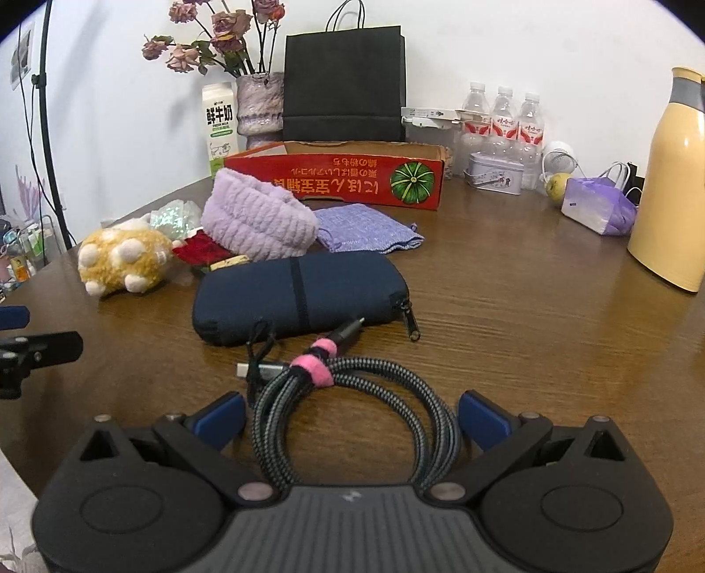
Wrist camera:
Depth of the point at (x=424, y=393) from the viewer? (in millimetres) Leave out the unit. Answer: 152
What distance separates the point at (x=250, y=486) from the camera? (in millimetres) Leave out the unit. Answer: 57
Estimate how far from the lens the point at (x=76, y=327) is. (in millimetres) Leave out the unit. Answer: 209
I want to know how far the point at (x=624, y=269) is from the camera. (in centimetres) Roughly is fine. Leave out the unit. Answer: 30
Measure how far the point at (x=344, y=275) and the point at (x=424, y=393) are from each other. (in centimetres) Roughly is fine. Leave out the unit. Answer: 9
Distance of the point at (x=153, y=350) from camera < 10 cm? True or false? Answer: False
